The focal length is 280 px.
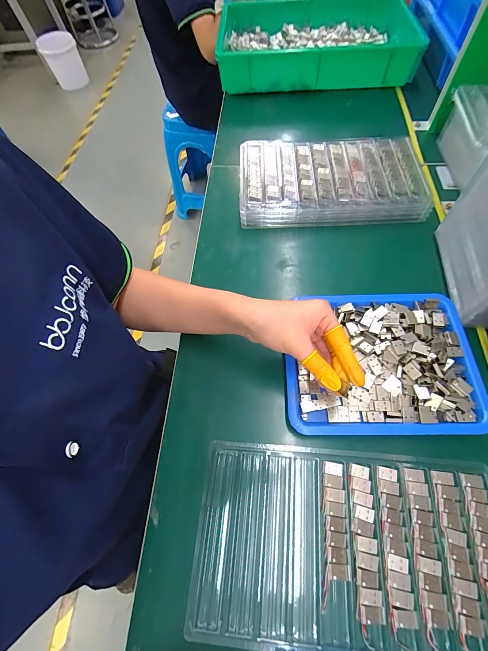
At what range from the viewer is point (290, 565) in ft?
0.853

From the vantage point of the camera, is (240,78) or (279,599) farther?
(240,78)

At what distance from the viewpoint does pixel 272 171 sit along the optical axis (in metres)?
0.475

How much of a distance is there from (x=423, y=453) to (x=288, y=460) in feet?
0.483

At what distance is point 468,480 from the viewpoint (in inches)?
10.65

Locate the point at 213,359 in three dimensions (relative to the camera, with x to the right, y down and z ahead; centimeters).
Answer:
(-4.0, 4.7, 37.5)

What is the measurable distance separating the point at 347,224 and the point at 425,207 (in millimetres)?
116

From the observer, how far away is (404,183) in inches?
17.29

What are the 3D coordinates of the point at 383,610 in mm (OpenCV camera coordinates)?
(124, 253, 232)

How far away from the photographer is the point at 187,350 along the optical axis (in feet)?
1.214

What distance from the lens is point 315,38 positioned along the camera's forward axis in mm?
763

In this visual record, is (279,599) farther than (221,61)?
No

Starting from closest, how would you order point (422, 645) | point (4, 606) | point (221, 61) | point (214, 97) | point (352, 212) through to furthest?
point (4, 606) → point (422, 645) → point (352, 212) → point (221, 61) → point (214, 97)

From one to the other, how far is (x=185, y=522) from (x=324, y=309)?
26.2 cm

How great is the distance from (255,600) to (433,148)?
74.6 centimetres

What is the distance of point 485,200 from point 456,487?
0.332m

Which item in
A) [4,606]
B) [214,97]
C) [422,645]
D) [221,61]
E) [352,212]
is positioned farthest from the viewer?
[214,97]

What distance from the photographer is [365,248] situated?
1.447 feet

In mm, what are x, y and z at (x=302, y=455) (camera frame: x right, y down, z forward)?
(66, 143, 298)

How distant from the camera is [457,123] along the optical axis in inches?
18.87

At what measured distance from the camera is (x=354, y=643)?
0.223 m

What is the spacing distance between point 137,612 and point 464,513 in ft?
1.071

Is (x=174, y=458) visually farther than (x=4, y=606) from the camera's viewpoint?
Yes
